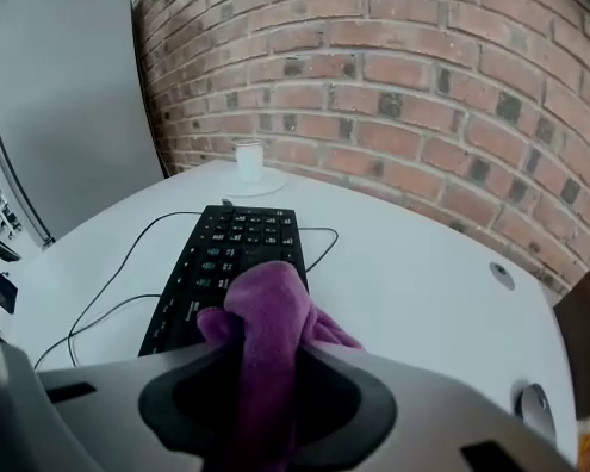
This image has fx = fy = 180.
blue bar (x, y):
no blue bar in view
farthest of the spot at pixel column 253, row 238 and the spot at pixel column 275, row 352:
the spot at pixel column 253, row 238
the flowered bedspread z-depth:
not found
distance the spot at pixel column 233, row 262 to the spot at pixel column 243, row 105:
16.6 inches
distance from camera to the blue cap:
not found
